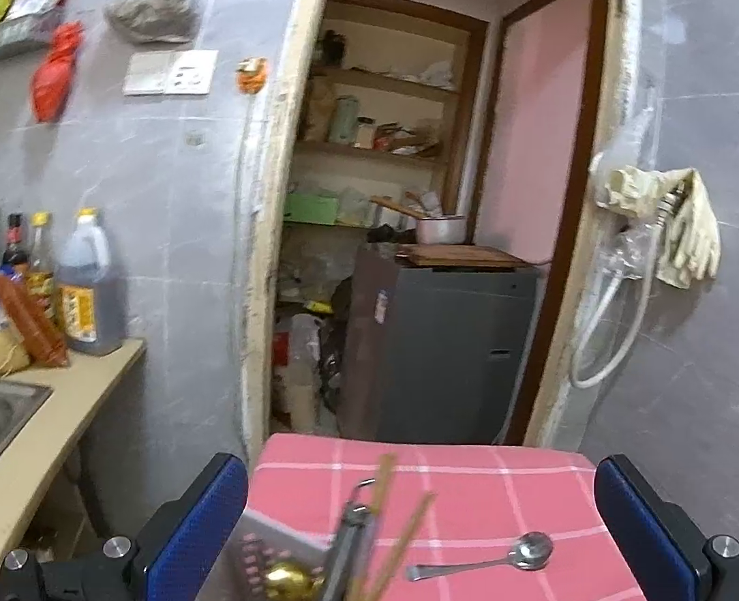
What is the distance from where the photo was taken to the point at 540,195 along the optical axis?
1.377 metres

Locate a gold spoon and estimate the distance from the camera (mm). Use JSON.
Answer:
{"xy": [285, 579], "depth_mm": 186}

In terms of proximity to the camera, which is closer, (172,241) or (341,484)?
(341,484)

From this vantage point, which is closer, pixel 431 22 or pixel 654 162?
pixel 654 162

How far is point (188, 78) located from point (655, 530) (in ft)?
2.705

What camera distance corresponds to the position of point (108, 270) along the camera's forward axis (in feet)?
2.085

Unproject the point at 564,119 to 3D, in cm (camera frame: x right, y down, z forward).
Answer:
(64.7, -64.4, 124.3)

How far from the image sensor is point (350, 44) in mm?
1852

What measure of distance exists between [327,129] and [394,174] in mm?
420

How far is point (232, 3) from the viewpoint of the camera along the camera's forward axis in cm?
60.8

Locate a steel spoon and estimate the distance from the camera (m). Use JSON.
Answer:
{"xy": [533, 551], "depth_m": 0.342}

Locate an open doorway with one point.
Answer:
(422, 204)

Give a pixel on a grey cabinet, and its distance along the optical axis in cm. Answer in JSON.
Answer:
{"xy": [449, 347], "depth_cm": 129.1}

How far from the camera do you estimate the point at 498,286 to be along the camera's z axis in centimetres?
127.7

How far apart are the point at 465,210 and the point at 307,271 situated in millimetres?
836

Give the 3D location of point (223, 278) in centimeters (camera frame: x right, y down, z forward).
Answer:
(-27.3, -4.4, 75.0)

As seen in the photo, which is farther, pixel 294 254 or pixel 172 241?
pixel 294 254

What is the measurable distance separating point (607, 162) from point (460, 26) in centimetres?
148.1

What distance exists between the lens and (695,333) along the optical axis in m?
0.667

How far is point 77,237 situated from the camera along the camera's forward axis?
0.609 meters

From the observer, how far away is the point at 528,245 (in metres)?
1.434
